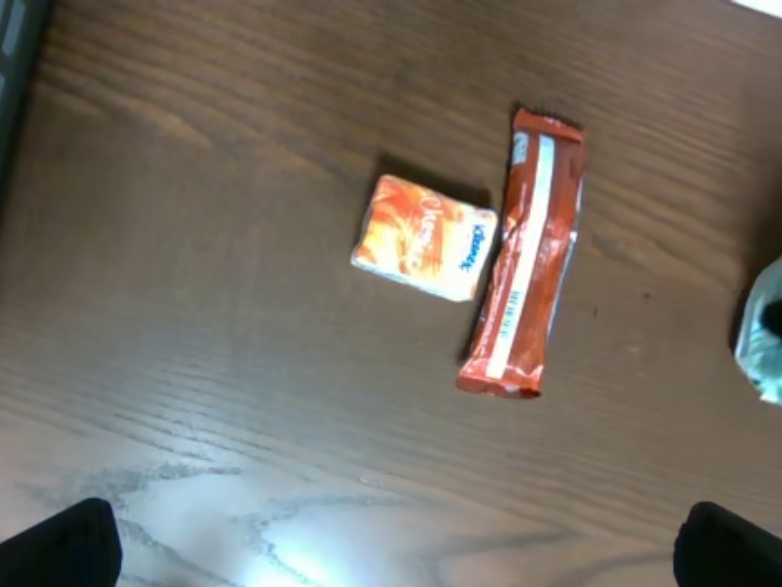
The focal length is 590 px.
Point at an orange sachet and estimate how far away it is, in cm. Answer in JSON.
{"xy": [424, 236], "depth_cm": 33.3}
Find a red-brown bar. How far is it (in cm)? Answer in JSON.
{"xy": [525, 256], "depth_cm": 34.6}
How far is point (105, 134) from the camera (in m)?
0.34
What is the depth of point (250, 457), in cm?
35.8
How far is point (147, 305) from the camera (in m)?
0.34
